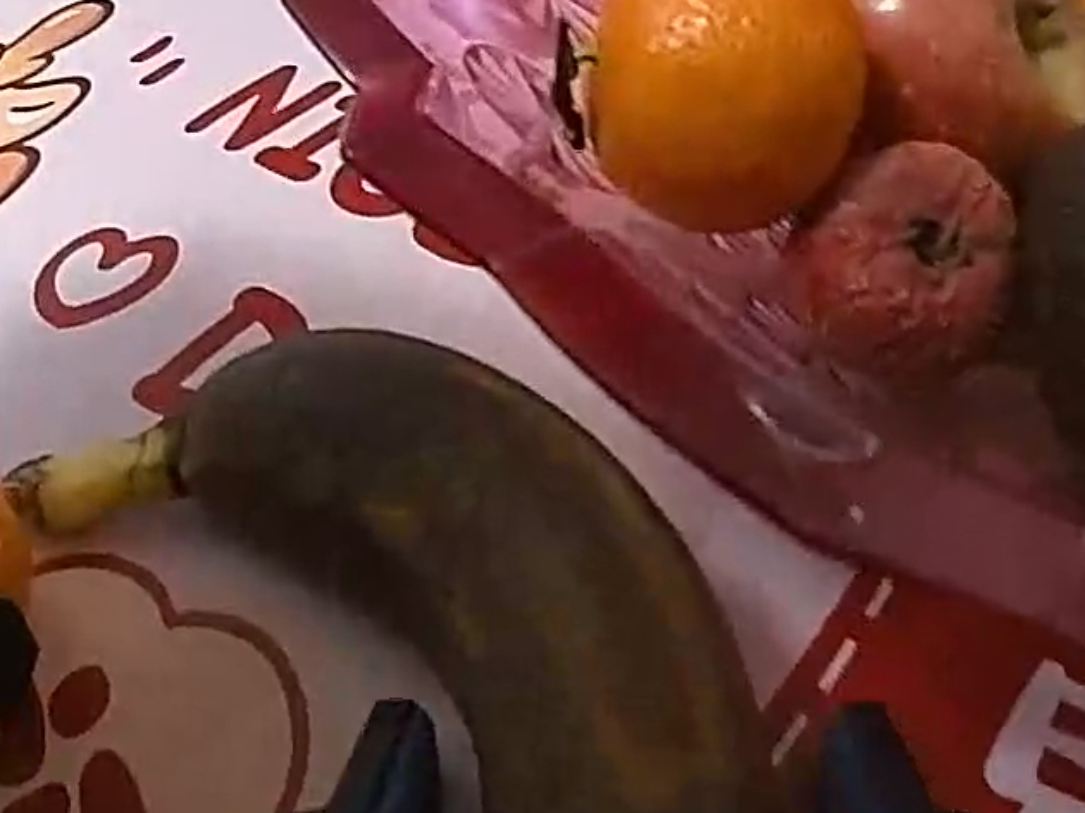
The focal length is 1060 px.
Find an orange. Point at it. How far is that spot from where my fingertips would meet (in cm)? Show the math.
Where the fingertips would meet: at (635, 742), depth ≈ 12.9 cm
Orange: at (724, 93), depth ≈ 11.4 cm
Forward = object depth − fingertip depth = 11.4 − 12.9 = -1.5 cm
Right of the fingertips ≈ 1.0 cm
Down from the fingertips ≈ -7.7 cm
Straight-line distance = √(forward² + right² + down²) = √((-1.5)² + 1.0² + (-7.7)²) = 7.9 cm
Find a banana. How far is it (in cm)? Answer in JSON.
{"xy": [388, 467], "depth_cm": 12.3}
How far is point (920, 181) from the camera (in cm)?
12.4
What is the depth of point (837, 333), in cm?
12.3
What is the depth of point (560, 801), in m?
0.097
